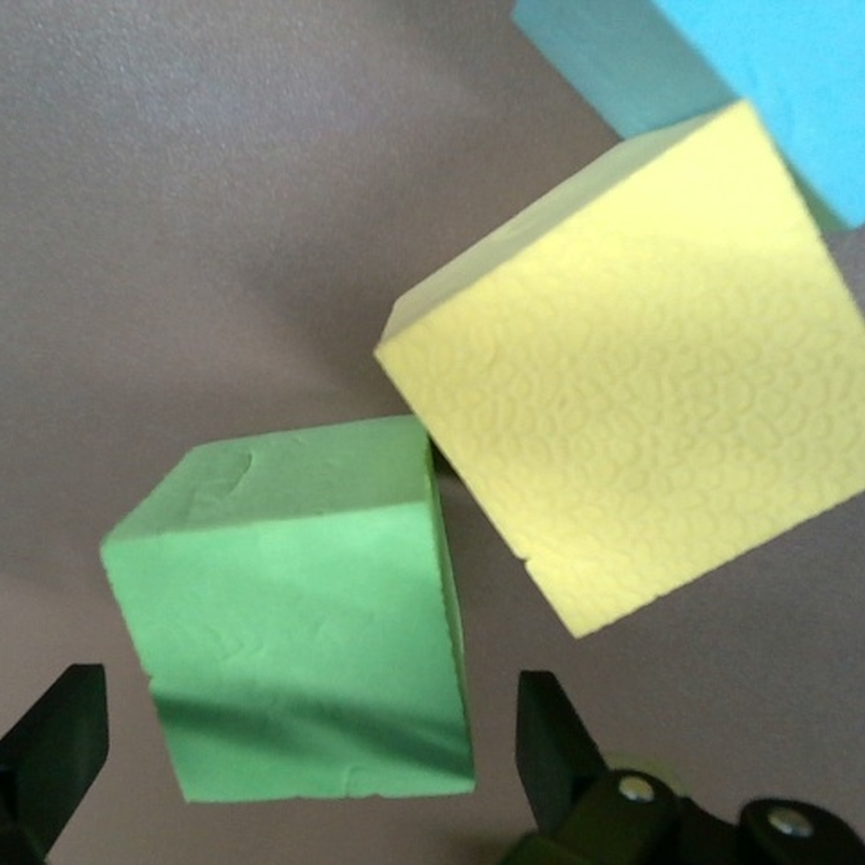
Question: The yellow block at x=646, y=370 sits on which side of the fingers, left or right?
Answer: right

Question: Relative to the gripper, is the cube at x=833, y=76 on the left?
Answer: no

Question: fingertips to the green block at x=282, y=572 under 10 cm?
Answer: yes

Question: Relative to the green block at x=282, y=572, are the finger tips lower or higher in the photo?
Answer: lower

